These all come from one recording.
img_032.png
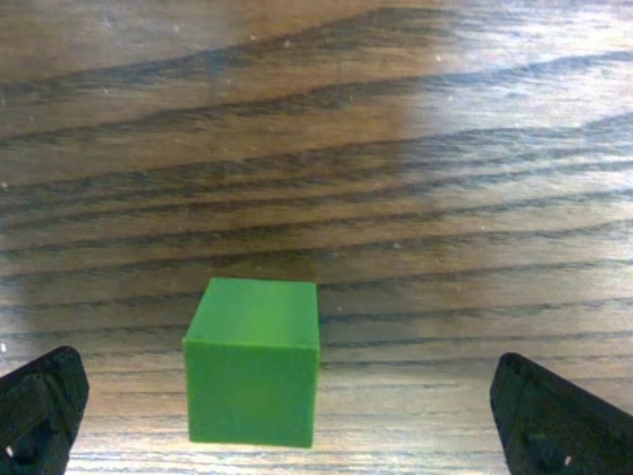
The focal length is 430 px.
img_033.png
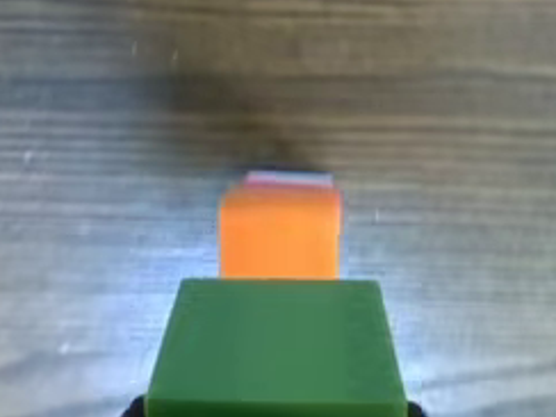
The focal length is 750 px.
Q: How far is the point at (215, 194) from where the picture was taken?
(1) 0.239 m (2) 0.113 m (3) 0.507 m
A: (1)
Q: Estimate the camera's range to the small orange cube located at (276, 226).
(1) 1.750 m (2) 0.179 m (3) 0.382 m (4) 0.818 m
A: (2)
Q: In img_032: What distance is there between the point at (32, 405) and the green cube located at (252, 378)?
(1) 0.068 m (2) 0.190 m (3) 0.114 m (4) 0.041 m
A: (4)
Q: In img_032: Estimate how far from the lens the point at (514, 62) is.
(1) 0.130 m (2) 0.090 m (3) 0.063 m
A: (2)
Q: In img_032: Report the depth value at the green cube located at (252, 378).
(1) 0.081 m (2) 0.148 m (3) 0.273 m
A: (1)
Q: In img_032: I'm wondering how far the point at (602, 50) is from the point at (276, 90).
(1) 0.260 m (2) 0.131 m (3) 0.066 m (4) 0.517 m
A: (3)
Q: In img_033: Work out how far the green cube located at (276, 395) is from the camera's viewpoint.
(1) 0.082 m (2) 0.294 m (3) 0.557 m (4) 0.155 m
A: (1)
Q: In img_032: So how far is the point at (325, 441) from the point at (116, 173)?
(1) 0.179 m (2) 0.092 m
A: (2)
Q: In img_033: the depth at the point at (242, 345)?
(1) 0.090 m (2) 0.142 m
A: (1)
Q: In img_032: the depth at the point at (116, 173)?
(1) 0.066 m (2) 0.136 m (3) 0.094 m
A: (3)
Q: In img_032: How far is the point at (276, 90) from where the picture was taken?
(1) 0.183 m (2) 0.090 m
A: (2)
